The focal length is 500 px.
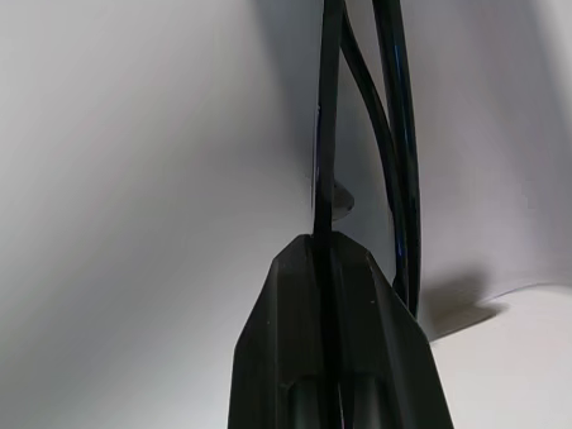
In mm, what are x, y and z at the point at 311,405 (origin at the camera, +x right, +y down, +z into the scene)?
(4, 31, 80)

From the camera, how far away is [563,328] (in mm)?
212

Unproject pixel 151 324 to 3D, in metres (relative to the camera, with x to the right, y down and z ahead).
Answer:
(-0.051, 0.042, 0.188)

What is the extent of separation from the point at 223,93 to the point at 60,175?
2.73 inches

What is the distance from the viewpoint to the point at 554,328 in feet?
0.694

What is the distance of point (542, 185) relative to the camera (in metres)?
0.214

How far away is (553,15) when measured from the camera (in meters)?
0.220

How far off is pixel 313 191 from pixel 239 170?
0.030m

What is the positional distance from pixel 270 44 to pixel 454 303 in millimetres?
129

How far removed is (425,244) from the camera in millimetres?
204

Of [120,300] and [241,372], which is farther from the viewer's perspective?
[120,300]

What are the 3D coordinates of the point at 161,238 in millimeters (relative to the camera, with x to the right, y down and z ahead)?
(-48, 9, 190)

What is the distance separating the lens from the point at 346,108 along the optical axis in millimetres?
200

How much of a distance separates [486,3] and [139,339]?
20.0 cm

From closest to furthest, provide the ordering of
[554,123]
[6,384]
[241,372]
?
[241,372], [6,384], [554,123]

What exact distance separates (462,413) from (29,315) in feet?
0.575

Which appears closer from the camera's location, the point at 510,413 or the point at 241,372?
the point at 241,372

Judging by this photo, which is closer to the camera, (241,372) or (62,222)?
(241,372)

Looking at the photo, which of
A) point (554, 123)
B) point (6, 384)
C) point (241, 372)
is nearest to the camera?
point (241, 372)

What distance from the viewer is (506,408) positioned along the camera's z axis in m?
0.206

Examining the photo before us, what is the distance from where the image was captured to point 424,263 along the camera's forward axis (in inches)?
8.00

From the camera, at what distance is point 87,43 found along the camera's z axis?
0.626 ft

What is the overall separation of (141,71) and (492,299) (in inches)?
6.68
